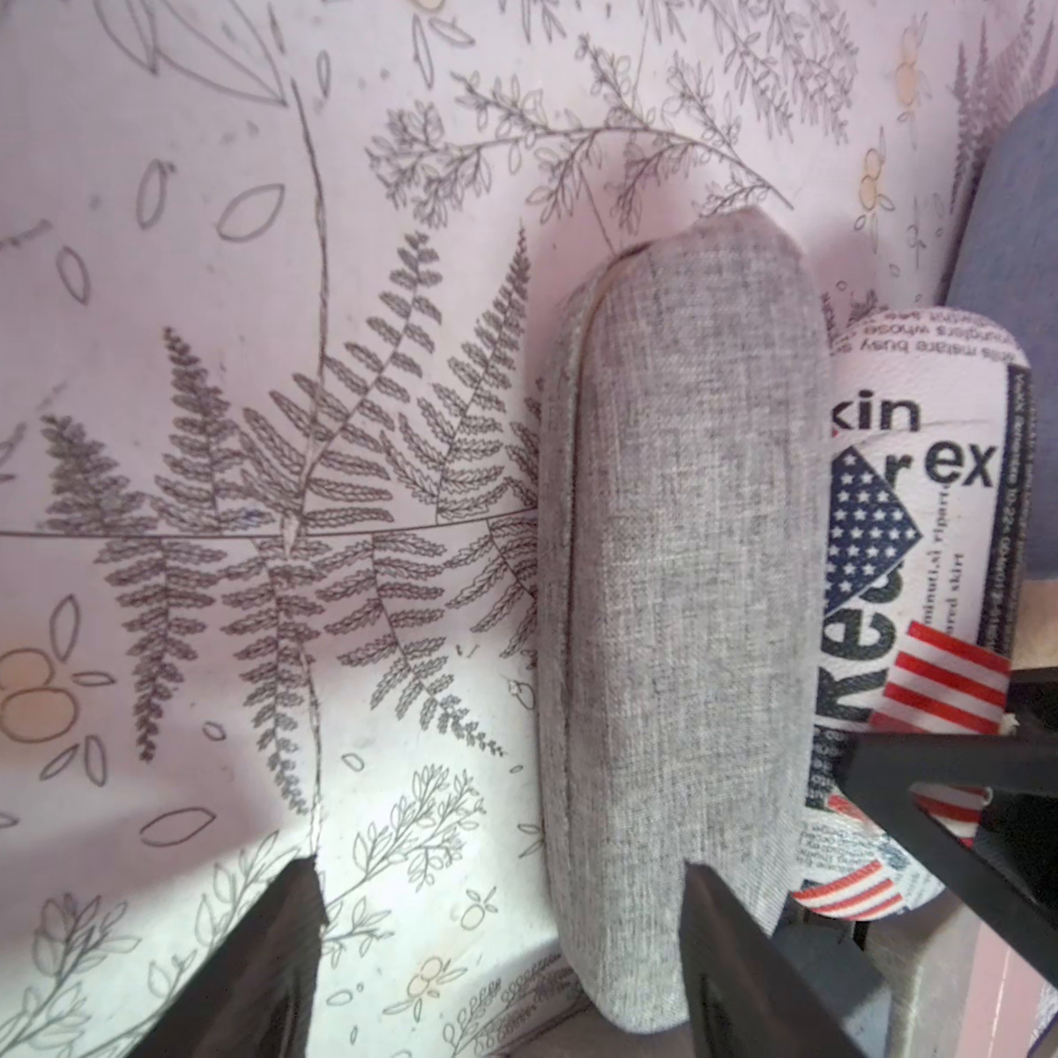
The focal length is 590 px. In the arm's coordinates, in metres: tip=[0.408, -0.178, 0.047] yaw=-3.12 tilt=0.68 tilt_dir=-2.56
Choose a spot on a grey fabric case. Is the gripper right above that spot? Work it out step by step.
Grey fabric case: pixel (680, 567)
Where the gripper would land: (425, 790)
Error right in the picture ~ 0.038 m
Error up in the picture ~ 0.044 m
Picture right, in the arm's axes = (cos(yaw), sin(yaw)) = (cos(-3.12), sin(-3.12)) = (-1.000, -0.022)
Picture up, in the arm's axes = (-sin(yaw), cos(yaw)) = (0.022, -1.000)
Move = error right * picture right + error up * picture up = 0.038 * (-1.000, -0.022) + 0.044 * (0.022, -1.000) = (-0.037, -0.045) m
New position = tip + move = (0.408, -0.178) + (-0.037, -0.045) = (0.371, -0.223) m
Length of the move = sqrt((-0.037)**2 + (-0.045)**2) = 0.058 m
Lined up (within 0.02 m)? 0.058 >= 0.02, so no
